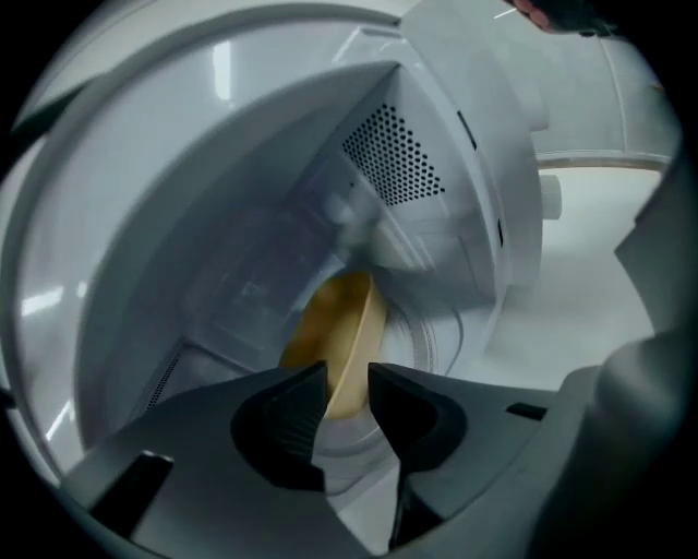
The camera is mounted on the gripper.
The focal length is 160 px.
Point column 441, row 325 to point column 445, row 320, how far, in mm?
7
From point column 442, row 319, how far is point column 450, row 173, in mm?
130
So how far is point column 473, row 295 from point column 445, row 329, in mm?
43
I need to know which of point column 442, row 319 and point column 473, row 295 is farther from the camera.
point column 442, row 319
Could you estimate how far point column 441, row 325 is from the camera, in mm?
149
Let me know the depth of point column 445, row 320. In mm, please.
147
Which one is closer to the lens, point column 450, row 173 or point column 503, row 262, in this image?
point column 450, row 173
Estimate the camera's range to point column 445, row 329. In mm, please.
145
